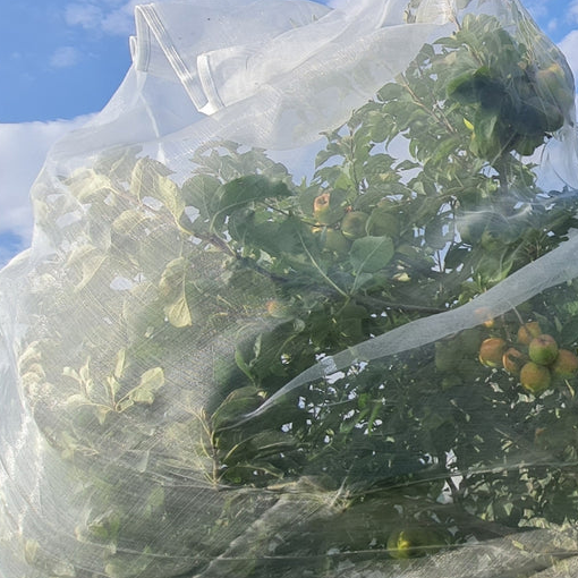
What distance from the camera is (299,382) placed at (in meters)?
1.00

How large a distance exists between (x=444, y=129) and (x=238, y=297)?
1.34 ft

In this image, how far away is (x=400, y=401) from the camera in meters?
1.01

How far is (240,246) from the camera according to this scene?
101cm

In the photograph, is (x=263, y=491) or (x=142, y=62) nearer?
(x=263, y=491)

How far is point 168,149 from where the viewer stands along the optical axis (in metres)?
1.10

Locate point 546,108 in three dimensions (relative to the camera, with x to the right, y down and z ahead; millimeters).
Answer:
(399, -279, 1196)

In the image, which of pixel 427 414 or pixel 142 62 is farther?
pixel 142 62

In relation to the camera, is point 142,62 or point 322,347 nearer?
point 322,347

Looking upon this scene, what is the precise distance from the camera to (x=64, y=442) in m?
1.01

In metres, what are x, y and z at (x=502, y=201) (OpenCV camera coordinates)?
(0.31, -0.13, 1.10)

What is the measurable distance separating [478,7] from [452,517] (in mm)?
768

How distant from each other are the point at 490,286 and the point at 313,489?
357mm

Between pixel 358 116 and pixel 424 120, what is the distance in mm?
97

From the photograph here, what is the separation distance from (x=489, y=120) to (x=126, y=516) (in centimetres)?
74

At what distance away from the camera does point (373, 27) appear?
119 cm

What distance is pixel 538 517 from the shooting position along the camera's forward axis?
102 cm

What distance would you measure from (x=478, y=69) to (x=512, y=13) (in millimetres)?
200

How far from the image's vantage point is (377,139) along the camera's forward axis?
3.70 ft

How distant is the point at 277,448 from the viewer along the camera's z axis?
1.01 m

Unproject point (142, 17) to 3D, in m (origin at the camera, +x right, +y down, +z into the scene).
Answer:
(-0.23, -0.43, 1.25)
